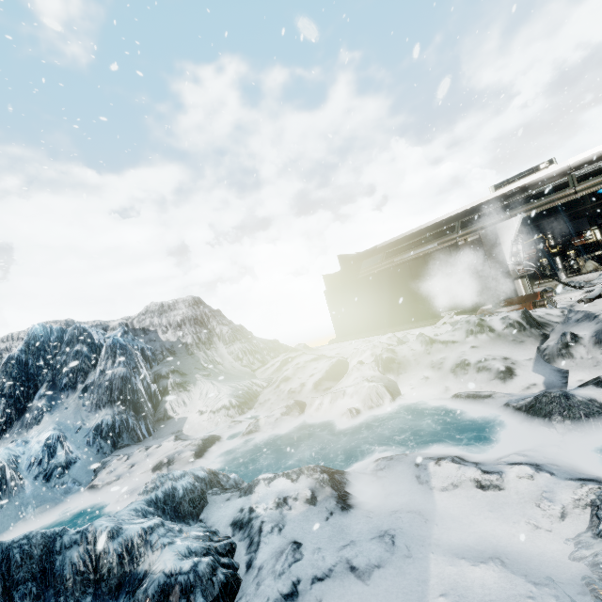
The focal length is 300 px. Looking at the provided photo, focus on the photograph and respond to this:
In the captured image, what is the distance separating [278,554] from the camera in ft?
9.83

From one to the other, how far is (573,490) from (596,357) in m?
3.97

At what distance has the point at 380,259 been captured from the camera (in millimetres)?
14953

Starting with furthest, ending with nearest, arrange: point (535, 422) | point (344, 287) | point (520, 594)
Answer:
1. point (344, 287)
2. point (535, 422)
3. point (520, 594)

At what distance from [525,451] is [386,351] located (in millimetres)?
4753

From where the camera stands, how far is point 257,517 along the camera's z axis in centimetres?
359

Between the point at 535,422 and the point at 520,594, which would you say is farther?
the point at 535,422

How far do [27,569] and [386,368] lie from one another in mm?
7323

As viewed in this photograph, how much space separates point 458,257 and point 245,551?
1153 centimetres

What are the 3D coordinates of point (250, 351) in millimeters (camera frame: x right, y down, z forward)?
(-2557, 2557, 15297)

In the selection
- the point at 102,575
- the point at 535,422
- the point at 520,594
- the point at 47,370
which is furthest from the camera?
the point at 47,370

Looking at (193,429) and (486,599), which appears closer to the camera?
(486,599)

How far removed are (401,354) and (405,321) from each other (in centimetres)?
535

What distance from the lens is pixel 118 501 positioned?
5.68 meters

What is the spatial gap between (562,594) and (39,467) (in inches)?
385

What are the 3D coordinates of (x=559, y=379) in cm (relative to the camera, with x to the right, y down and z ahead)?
(473, 144, 552)

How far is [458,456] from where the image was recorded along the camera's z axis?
4.05 meters

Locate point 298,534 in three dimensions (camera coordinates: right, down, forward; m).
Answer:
(-0.03, 2.52, 3.25)

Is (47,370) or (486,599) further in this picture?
(47,370)

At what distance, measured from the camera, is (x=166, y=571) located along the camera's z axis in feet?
8.95

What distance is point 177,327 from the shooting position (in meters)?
15.7

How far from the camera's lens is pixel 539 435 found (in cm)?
421

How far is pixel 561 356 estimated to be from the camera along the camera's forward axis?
19.6 ft
